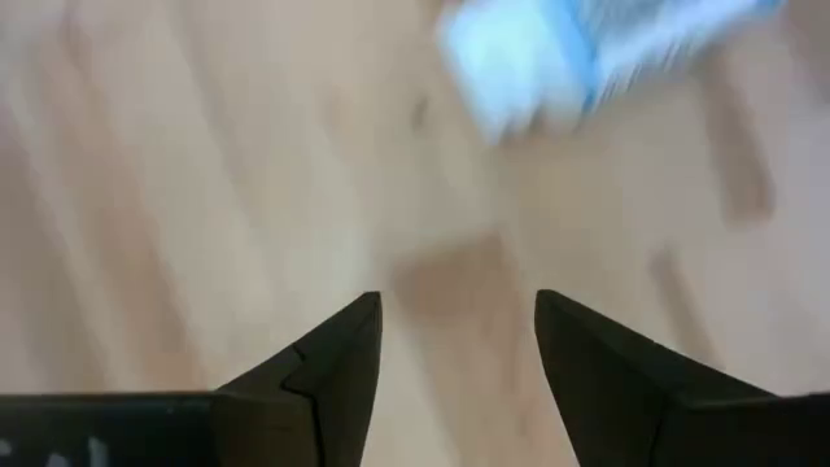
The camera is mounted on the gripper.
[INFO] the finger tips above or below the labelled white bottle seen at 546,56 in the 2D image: below
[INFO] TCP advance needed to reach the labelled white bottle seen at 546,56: 5.9 cm
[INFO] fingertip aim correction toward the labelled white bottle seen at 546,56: 3.3 cm right, 6.5 cm up
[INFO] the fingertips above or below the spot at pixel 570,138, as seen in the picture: below
